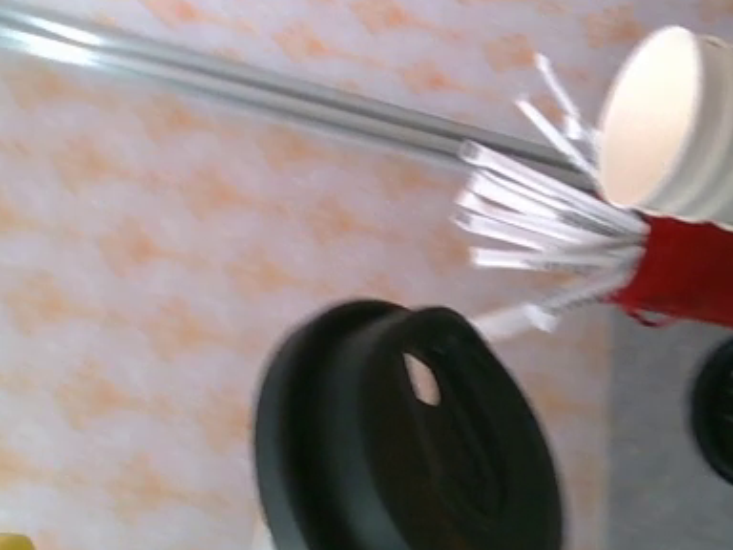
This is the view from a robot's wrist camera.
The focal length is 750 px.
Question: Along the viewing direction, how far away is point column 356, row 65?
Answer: 743 mm

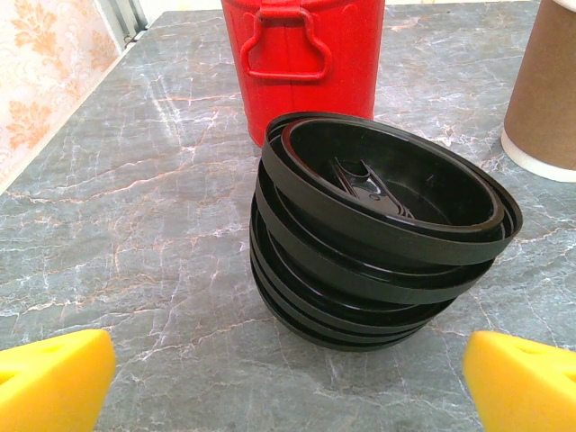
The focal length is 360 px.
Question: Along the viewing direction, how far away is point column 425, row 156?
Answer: 150 mm

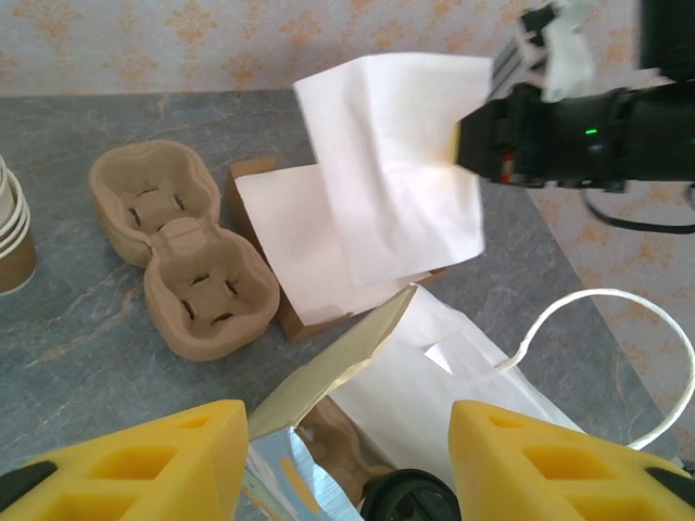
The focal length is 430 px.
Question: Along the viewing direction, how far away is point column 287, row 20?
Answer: 547 mm

